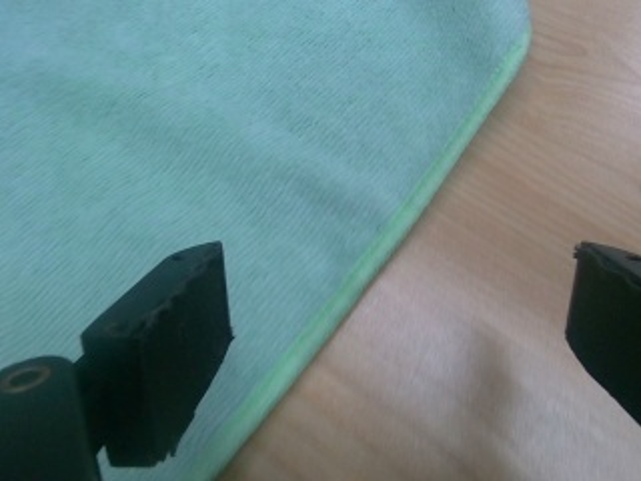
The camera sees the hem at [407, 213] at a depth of 14.5 centimetres.
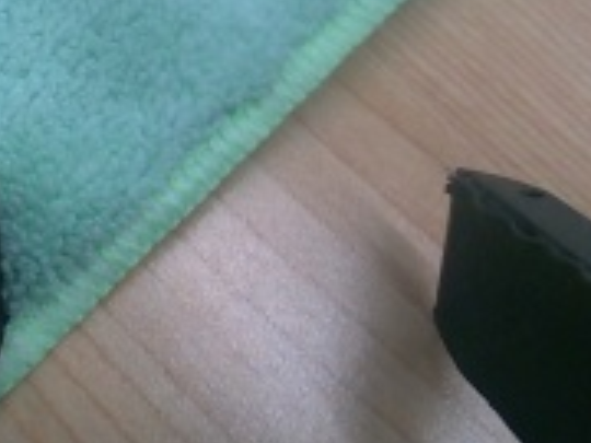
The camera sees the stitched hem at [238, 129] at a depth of 10.2 centimetres.
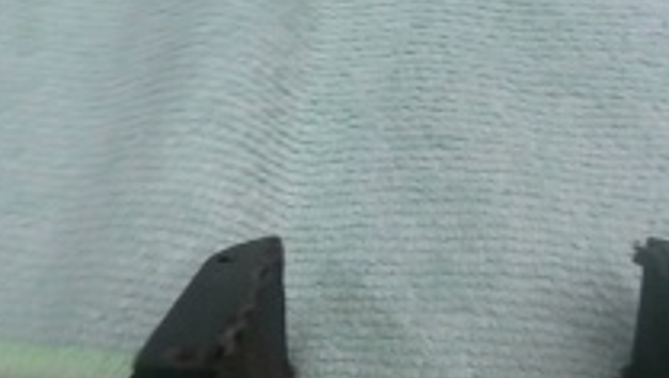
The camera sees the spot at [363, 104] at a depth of 13.0 centimetres.
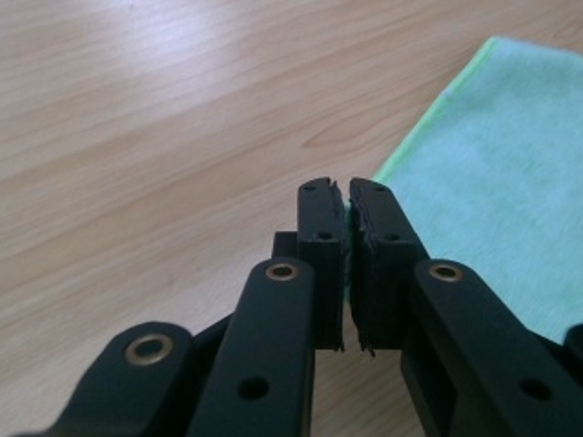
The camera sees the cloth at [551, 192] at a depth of 18.4 centimetres.
